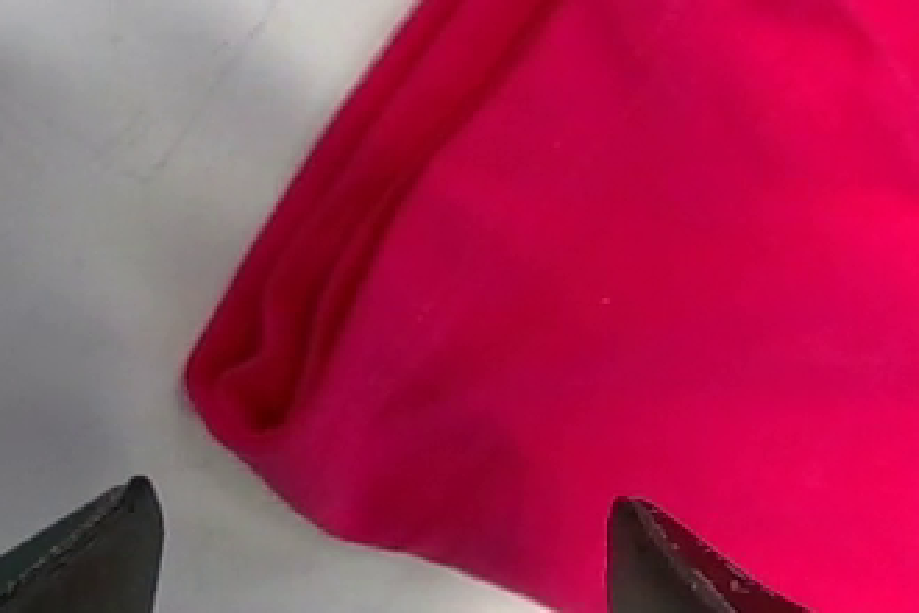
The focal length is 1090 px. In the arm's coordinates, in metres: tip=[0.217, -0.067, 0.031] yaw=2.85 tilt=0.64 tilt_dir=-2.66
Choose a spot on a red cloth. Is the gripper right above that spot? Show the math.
Red cloth: pixel (828, 185)
Going straight down, the gripper lands at: (324, 450)
Offset right in the picture ≈ 0.095 m
Offset up in the picture ≈ 0.030 m
Picture right, in the arm's axes = (cos(yaw), sin(yaw)) = (cos(2.85), sin(2.85)) = (-0.958, 0.287)
Picture up, in the arm's axes = (-sin(yaw), cos(yaw)) = (-0.287, -0.958)
Move = offset right × picture right + offset up × picture up = 0.095 × (-0.958, 0.287) + 0.030 × (-0.287, -0.958) = (-0.100, -0.001) m
Goal = tip + move = (0.217, -0.067) + (-0.100, -0.001) = (0.117, -0.068) m
Length of the move = √((-0.100)² + (-0.001)²) = 0.100 m
Lined up (within 0.02 m)? 0.100 ≥ 0.02, so no
